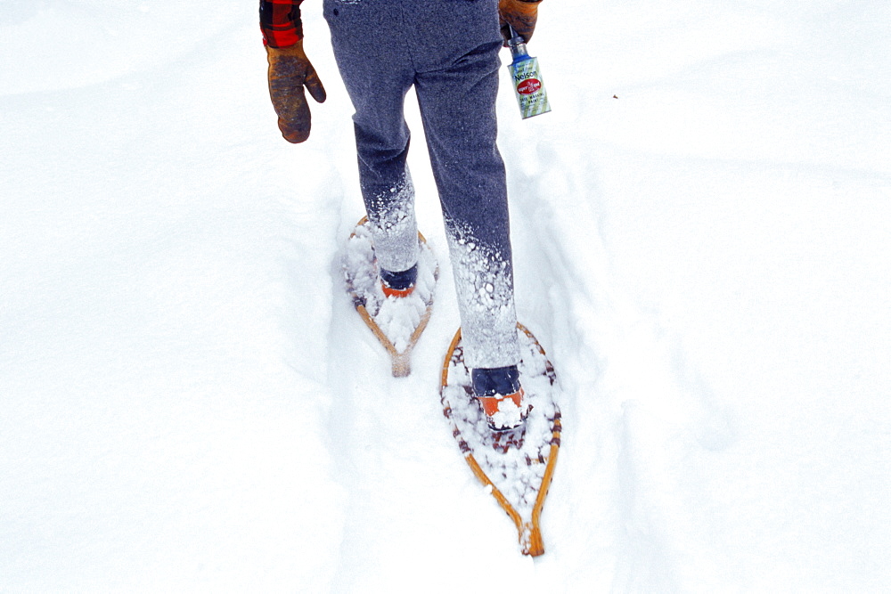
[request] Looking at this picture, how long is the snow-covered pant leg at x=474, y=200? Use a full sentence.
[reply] The real-world length of the snow-covered pant leg at x=474, y=200 comes to approximately 0.7 m.
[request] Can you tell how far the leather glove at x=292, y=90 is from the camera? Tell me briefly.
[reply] The depth of the leather glove at x=292, y=90 is 1.8 m.
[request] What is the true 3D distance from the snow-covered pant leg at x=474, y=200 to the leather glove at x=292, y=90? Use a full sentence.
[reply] The actual distance between the snow-covered pant leg at x=474, y=200 and the leather glove at x=292, y=90 is close to 0.5 m.
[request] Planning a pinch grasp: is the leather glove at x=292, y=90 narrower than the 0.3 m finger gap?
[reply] Yes
